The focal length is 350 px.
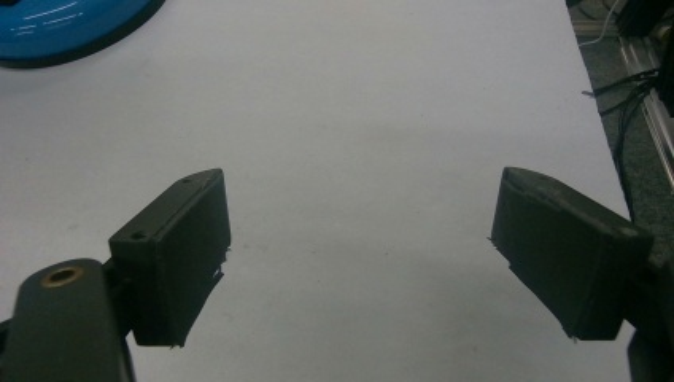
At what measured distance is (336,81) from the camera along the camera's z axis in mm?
184

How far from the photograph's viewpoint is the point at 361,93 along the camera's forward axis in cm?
17.8

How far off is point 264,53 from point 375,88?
73mm

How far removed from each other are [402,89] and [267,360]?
0.14 metres

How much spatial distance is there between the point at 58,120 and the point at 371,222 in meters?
0.18

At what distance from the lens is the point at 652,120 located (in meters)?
1.09

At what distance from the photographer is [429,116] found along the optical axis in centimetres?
16.5

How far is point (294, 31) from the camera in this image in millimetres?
211

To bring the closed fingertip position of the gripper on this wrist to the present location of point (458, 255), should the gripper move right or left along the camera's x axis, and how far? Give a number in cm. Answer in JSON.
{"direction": "right", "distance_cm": 3.7}

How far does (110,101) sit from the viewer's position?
195 mm

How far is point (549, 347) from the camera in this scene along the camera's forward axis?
0.11m

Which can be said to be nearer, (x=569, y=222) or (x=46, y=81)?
(x=569, y=222)

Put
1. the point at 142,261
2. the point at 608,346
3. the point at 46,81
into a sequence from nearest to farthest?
the point at 142,261 < the point at 608,346 < the point at 46,81

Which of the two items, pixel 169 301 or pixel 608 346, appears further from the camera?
pixel 608 346

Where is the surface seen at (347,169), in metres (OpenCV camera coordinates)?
(0.005, -0.010, 0.155)

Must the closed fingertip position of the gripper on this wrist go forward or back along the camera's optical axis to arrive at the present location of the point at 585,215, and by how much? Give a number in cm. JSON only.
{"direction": "back", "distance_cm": 4.1}

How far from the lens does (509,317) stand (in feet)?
0.38

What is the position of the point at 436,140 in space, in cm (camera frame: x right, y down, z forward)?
(4.6, -2.3, 15.8)

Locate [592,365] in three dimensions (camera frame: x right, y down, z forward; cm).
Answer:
(8.0, 5.4, 10.7)

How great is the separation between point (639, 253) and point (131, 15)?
28.0cm

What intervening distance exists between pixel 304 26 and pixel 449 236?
156 millimetres

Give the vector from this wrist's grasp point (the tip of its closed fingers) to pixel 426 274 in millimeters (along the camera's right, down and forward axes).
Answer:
(25, 22, 14)

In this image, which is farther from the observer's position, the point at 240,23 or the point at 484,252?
the point at 240,23

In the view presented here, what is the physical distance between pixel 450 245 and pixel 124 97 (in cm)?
19.1

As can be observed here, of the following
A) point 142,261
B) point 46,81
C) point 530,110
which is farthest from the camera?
point 46,81

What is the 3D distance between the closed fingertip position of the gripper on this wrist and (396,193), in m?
0.04

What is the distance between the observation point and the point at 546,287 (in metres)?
0.08
